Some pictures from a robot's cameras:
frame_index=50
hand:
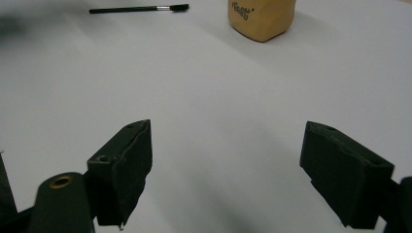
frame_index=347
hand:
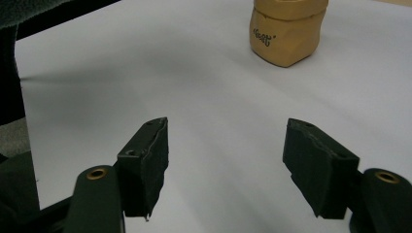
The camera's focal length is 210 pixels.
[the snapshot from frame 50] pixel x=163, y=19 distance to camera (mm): 309
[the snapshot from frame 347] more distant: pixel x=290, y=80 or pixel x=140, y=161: pixel x=290, y=80
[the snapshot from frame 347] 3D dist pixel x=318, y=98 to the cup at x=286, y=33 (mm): 76
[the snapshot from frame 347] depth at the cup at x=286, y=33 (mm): 222
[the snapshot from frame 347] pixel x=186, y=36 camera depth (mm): 338
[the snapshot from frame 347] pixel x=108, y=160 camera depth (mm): 208
